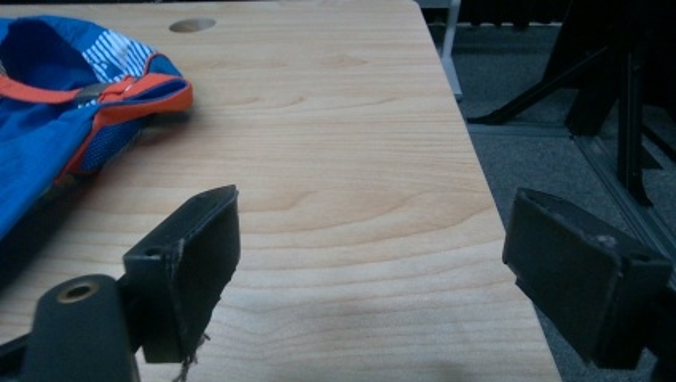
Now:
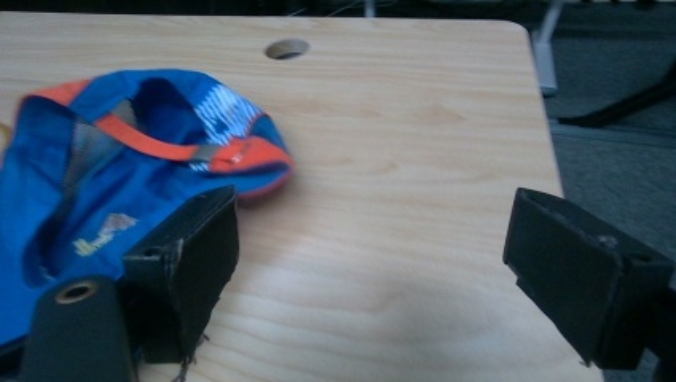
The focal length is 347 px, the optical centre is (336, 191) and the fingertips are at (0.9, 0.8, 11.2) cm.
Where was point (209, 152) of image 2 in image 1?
[97, 88]
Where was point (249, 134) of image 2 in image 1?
[145, 73]
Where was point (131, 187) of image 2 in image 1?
[3, 129]
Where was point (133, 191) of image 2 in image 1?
[5, 133]
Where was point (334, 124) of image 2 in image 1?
[241, 75]
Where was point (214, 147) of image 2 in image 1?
[103, 84]
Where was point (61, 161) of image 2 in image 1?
out of view
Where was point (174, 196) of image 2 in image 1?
[57, 135]
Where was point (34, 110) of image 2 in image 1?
out of view
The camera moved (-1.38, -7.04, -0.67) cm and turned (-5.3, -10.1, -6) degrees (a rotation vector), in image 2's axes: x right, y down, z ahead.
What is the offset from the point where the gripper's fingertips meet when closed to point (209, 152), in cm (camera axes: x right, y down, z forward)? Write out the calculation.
In image 1: (97, 88)
Lens distortion: small
With the camera's turn undone = (97, 88) rotated by (5.3, 10.1, 6) degrees = (184, 44)
Disparity in y = 44 - 152 = -108 px
Pixels from centre = 44 - 191 = -147 px
Depth = (focal length * move down - pixels from centre * move ahead) / disparity = (347 * (-7.04) - (-147) * (-0.67)) / (-108) = (-2442.88 - 98.49) / (-108) = -2541.37 / (-108) = 23.5 cm
Right of the camera = (x - centre x) * depth / focal length = (209 - 336) * 23.5 / 347 = -8.6 cm
Down from the camera = (y - centre y) * depth / focal length = (152 - 191) * 23.5 / 347 = -2.6 cm
From the fingertips = (right, down, depth) - fingertips = (-8.6, -2.6, 23.5) - (0.9, 0.8, 11.2) = (-9.5, -3.4, 12.3) cm
Is that point where the fingertips would close? no
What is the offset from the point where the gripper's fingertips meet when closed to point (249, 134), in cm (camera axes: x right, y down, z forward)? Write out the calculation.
In image 1: (145, 73)
Lens distortion: small
With the camera's turn undone = (145, 73) rotated by (5.3, 10.1, 6) degrees = (227, 30)
Disparity in y = 30 - 134 = -104 px
Pixels from centre = 30 - 191 = -161 px
Depth = (focal length * move down - pixels from centre * move ahead) / disparity = (347 * (-7.04) - (-161) * (-0.67)) / (-104) = (-2442.88 - 107.87) / (-104) = -2550.75 / (-104) = 24.5 cm
Right of the camera = (x - centre x) * depth / focal length = (249 - 336) * 24.5 / 347 = -6.1 cm
Down from the camera = (y - centre y) * depth / focal length = (134 - 191) * 24.5 / 347 = -4.0 cm
From the fingertips = (right, down, depth) - fingertips = (-6.1, -4.0, 24.5) - (0.9, 0.8, 11.2) = (-7.0, -4.8, 13.3) cm
Is that point where the fingertips would close? no
